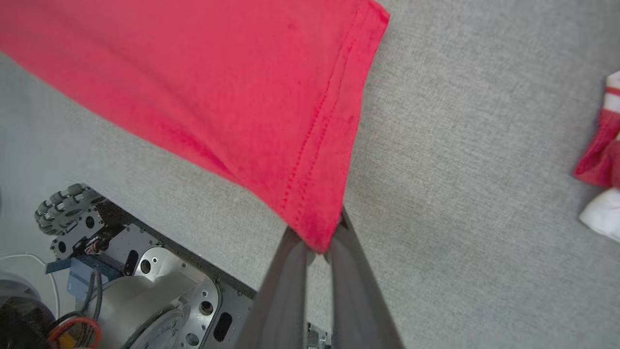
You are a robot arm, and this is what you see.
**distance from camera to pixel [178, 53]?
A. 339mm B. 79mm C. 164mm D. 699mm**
C.

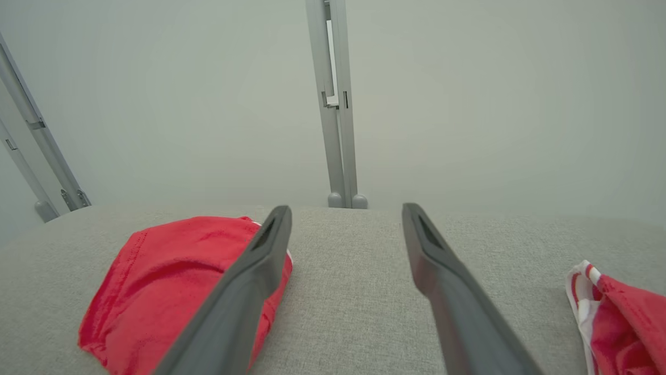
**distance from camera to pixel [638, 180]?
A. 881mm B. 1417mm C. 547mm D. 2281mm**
C.

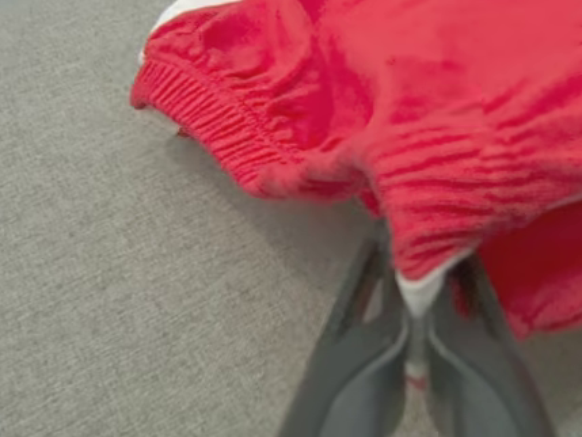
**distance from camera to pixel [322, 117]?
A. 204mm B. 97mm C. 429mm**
A.

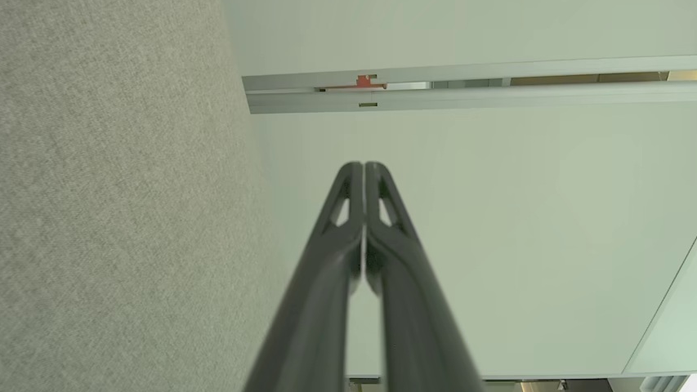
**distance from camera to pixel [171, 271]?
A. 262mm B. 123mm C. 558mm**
A.

